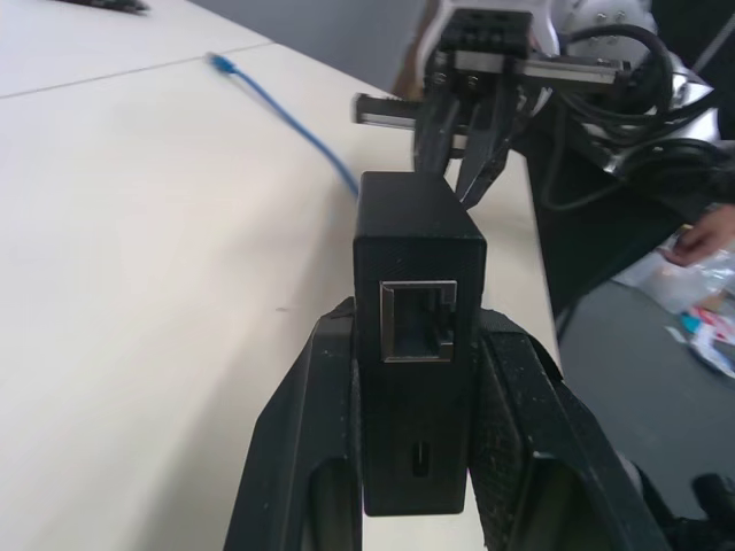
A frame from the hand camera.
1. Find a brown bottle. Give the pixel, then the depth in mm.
Not visible
2. Where in the image can you see a small black box?
(416,332)
3. What's the camera depth reading for point (511,502)?
62 millimeters
